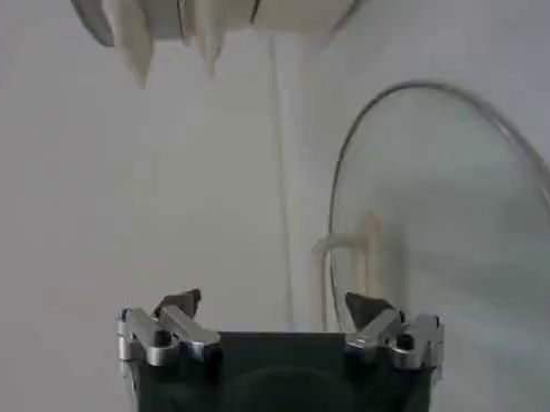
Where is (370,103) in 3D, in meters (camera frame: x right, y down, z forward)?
(0.076, -0.082, 0.299)

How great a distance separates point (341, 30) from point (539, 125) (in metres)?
0.220

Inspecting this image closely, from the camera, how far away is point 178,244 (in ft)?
2.017

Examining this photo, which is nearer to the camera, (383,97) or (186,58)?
(383,97)

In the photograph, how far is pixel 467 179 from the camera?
8.29 inches

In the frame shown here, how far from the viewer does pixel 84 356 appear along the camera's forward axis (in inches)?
23.75

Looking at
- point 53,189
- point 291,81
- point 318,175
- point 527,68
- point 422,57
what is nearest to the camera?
point 527,68

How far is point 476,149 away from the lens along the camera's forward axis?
202 millimetres

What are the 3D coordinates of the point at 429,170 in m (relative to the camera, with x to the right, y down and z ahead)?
(0.098, -0.023, 0.241)

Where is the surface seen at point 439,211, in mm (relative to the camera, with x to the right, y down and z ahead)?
(103, 3, 236)

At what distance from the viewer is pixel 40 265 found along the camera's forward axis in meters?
0.576

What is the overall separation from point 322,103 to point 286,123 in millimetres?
164

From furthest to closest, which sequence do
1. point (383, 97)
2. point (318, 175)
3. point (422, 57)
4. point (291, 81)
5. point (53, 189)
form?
point (53, 189)
point (291, 81)
point (318, 175)
point (383, 97)
point (422, 57)

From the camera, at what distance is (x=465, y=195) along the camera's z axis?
0.214 metres

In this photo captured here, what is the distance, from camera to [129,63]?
0.856 feet

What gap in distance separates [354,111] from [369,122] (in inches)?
1.31

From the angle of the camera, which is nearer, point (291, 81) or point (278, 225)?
point (291, 81)

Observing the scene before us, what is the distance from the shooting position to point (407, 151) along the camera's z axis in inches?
10.27

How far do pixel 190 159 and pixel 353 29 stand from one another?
36.2 cm

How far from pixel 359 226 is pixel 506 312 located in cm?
16.1

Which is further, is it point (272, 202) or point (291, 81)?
point (272, 202)

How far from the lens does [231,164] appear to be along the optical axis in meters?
0.619

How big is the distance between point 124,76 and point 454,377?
1.900 ft
